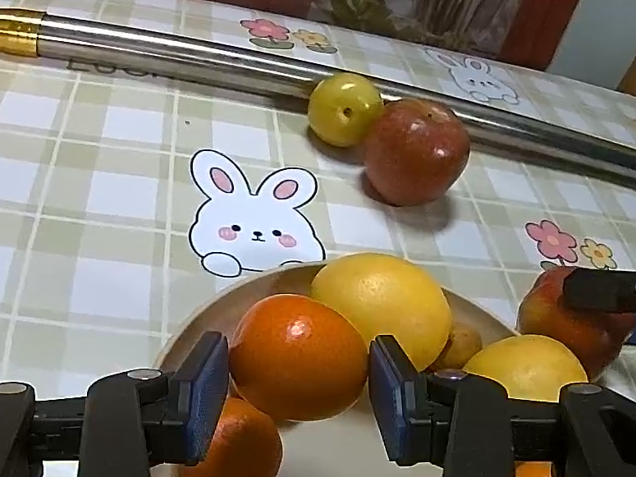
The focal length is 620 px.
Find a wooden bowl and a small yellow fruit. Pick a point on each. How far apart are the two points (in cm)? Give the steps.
Wooden bowl: pixel (336, 470), depth: about 22.8 cm
Small yellow fruit: pixel (382, 292), depth: about 24.0 cm
Difference across the image: about 7.3 cm
Depth difference = 24.0 - 22.8 = 1.2 cm
Straight-line distance = sqrt(difference across the image^2 + depth difference^2) = sqrt(7.3^2 + 1.2^2) = 7.4 cm
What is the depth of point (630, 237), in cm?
42.5
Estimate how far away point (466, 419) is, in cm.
9.1
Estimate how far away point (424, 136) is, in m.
0.343
